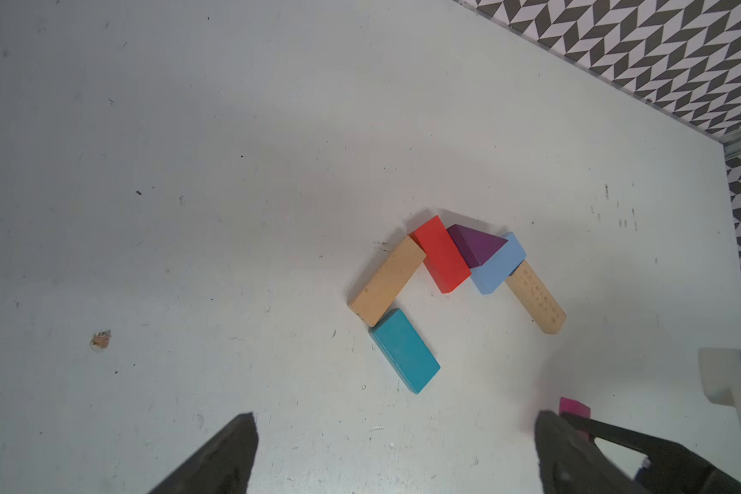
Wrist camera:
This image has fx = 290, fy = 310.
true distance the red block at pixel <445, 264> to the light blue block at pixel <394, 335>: 0.076 m
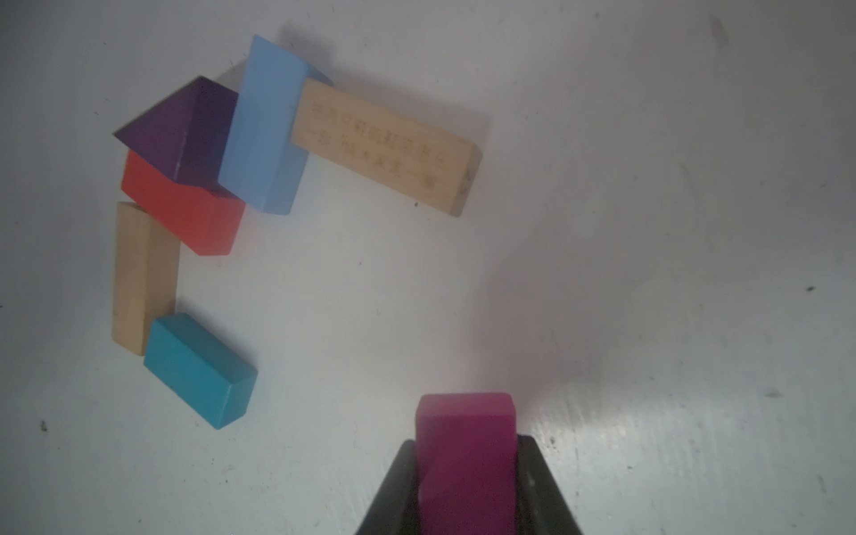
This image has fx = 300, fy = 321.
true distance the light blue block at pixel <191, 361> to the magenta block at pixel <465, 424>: 0.138 m
